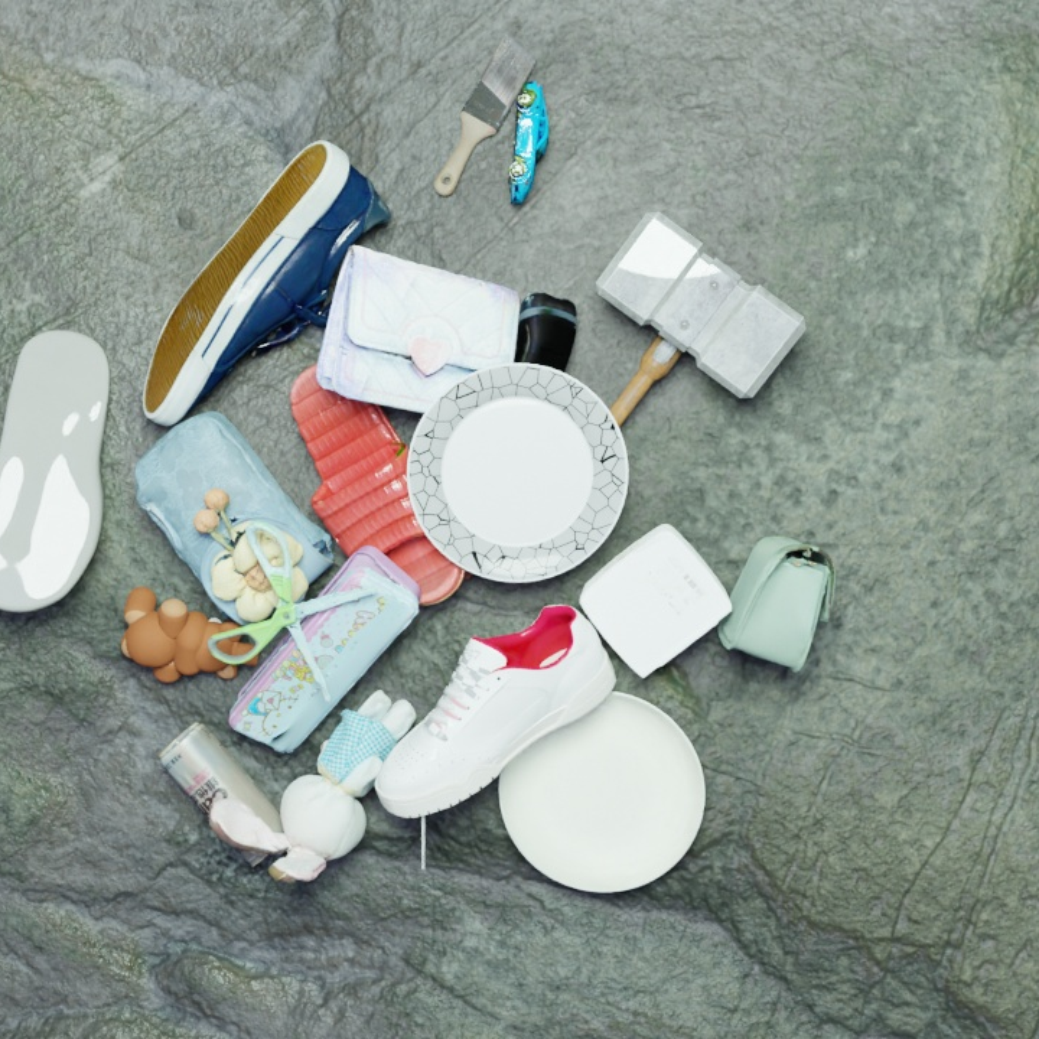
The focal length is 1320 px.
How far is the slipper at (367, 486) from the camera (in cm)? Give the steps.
Opposite edges: (314, 367), (421, 602)
Actual size parallel to the image plane: about 23.1 cm
Apparent size = sqrt((421 - 314)^2 + (602 - 367)^2) = 258 px
Depth = focal length * actual size / apparent size = 1320 * 23.1 / 258 = 118.2 cm
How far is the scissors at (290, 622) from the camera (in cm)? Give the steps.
Opposite edges: (237, 543), (374, 592)
Actual size parallel to the image plane: about 12.4 cm
Apparent size = sqrt((374 - 237)^2 + (592 - 543)^2) = 145 px
Depth = focal length * actual size / apparent size = 1320 * 12.4 / 145 = 112.9 cm
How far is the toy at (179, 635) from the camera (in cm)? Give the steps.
Opposite edges: (125, 628), (239, 669)
Actual size parallel to the image plane: about 11.2 cm
Apparent size = sqrt((239 - 125)^2 + (669 - 628)^2) = 121 px
Depth = focal length * actual size / apparent size = 1320 * 11.2 / 121 = 122.2 cm
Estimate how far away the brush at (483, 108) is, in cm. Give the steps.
Opposite edges: (522, 46), (437, 194)
Actual size parallel to the image plane: about 15.3 cm
Apparent size = sqrt((522 - 437)^2 + (194 - 46)^2) = 171 px
Depth = focal length * actual size / apparent size = 1320 * 15.3 / 171 = 118.1 cm
